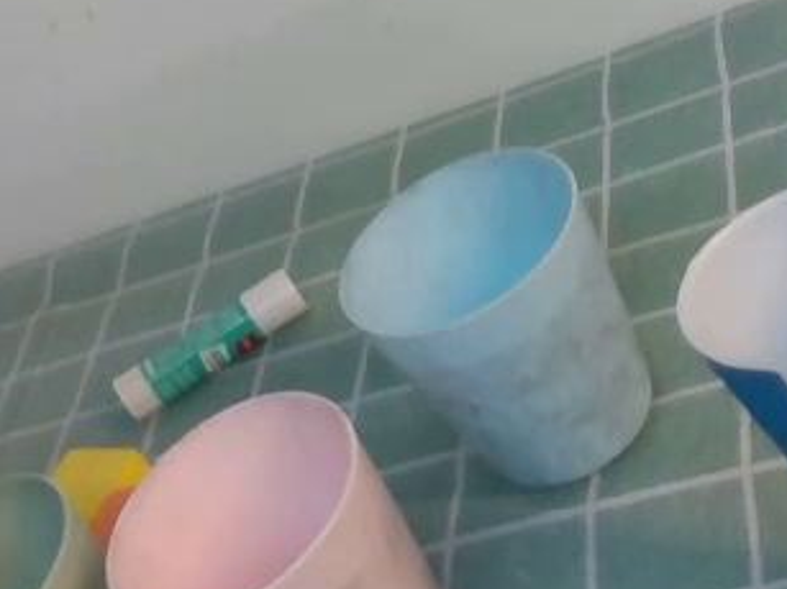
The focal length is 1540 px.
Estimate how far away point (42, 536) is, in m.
0.49
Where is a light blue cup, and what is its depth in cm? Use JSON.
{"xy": [478, 280], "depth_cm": 50.6}
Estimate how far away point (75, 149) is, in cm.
74.5
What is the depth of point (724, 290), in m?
0.34
